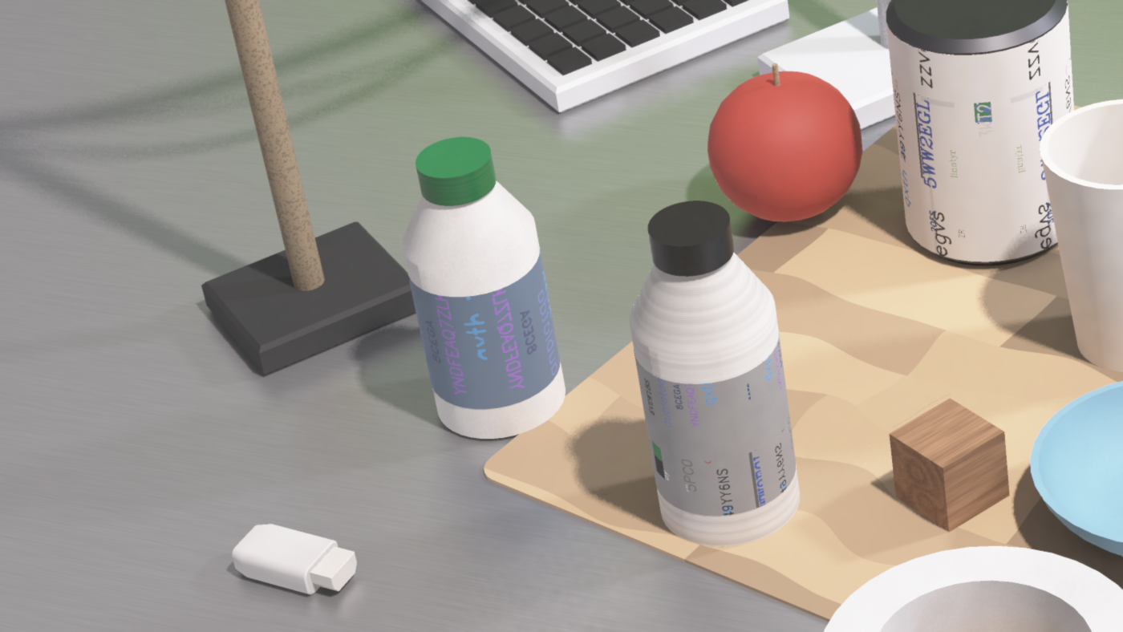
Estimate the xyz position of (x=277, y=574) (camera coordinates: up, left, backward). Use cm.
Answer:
(-9.9, 10.9, -112.2)

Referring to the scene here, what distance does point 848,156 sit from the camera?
1.25m

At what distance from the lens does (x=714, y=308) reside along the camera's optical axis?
105.4 cm

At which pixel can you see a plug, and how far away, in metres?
(293, 559), 1.121 metres

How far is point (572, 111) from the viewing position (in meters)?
1.39

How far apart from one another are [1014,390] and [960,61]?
0.440 feet

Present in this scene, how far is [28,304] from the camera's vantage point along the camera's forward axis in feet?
4.34

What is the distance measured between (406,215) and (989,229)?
27.7cm

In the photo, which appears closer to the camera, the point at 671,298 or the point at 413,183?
the point at 671,298

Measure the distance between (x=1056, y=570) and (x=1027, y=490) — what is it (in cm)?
8.1

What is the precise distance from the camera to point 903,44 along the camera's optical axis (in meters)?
1.19

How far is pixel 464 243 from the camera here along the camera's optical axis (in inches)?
44.79

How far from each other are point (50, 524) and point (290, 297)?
0.15 metres

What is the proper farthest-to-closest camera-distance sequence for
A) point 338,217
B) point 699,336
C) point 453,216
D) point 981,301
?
point 338,217 > point 981,301 > point 453,216 > point 699,336

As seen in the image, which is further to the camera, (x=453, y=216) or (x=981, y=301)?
(x=981, y=301)

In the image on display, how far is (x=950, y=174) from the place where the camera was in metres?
1.21

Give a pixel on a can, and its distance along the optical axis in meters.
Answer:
(978,122), 1.188 meters

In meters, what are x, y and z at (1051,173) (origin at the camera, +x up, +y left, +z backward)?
(0.054, -0.187, -1.117)

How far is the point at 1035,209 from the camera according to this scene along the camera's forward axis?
1215 mm
